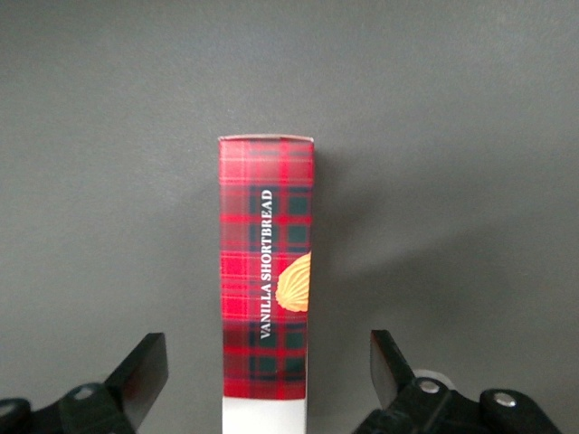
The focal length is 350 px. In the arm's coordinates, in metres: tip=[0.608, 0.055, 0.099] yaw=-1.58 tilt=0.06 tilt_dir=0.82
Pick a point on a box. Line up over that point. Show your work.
Box: at (266, 169)
Spot straight below the gripper: (266, 334)
Error right in the image ≈ 0.002 m
Error up in the image ≈ 0.076 m
Image right, in the arm's axes = (cos(yaw), sin(yaw)) = (cos(-1.58), sin(-1.58)) = (-0.009, -1.000)
Image up, in the arm's axes = (-sin(yaw), cos(yaw)) = (1.000, -0.009)
Move = error right × image right + error up × image up = 0.002 × (-0.009, -1.000) + 0.076 × (1.000, -0.009) = (0.076, -0.003) m
Target = tip + move = (0.608, 0.055) + (0.076, -0.003) = (0.684, 0.052) m
Length of the move = √(0.076² + (-0.003)²) = 0.076 m
Lined up to begin with (within 0.02 m)? 0.076 ≥ 0.02, so no
